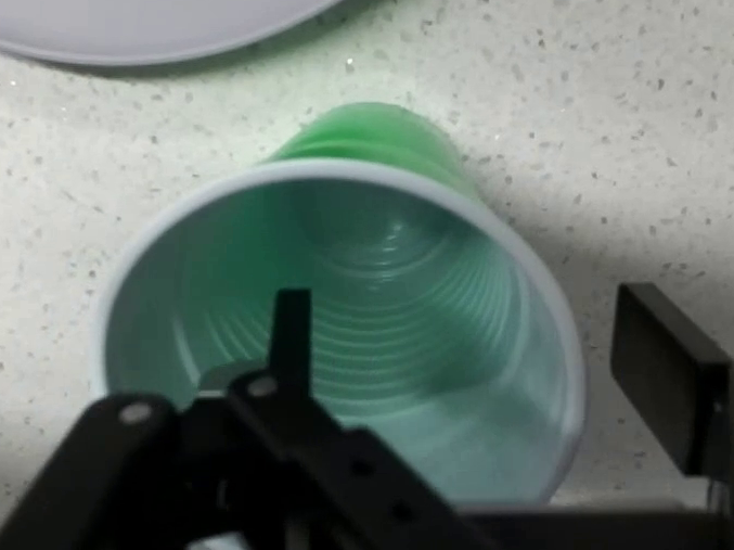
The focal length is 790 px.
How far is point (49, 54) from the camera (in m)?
0.234
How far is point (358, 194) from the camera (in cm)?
24.9
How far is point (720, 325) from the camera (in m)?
0.259
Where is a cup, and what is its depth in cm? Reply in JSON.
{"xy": [353, 221], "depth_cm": 25.1}
